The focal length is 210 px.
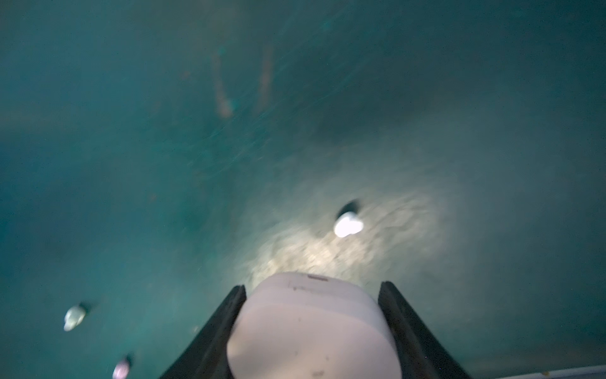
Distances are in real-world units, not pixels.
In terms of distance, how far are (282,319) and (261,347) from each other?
0.012 meters

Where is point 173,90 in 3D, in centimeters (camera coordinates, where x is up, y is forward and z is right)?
(7.8, 21.4, -13.3)

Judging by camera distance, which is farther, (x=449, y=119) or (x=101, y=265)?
(x=101, y=265)

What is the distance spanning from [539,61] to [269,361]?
23.6 cm

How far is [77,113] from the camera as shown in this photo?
0.246 m

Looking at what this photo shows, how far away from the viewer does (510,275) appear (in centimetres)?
17.9

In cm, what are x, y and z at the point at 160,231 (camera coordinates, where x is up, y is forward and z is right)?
(-6.5, 25.1, -17.1)

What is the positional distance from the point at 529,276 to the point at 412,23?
0.706ft

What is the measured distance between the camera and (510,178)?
166mm

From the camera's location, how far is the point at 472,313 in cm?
19.2

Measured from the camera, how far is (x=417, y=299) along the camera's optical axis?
0.655ft

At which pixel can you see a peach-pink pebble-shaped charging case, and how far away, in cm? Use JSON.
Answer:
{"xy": [311, 327], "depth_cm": 7.0}

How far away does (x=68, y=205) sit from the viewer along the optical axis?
27.6cm

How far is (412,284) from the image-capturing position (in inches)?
7.80

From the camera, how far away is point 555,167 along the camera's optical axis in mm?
159

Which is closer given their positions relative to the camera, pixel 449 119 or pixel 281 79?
pixel 449 119

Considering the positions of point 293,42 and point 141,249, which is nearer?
point 293,42

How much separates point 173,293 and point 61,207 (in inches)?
7.25
